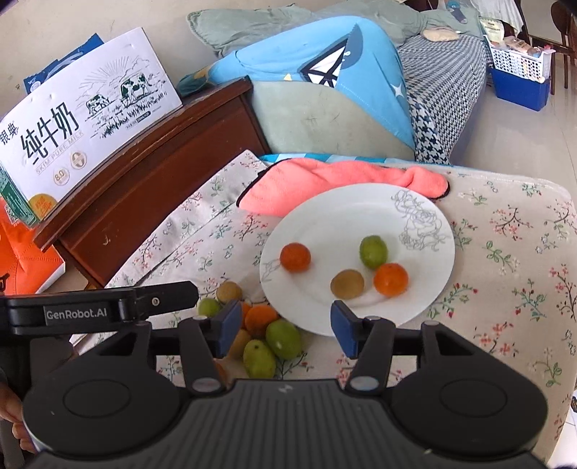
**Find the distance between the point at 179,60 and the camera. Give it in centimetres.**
approximately 66.1 cm

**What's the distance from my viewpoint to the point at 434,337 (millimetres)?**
approximately 73 mm

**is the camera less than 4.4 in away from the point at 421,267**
no

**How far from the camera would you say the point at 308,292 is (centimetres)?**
approximately 25.7 cm

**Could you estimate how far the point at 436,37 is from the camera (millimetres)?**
approximately 925 mm

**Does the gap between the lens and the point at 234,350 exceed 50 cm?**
no

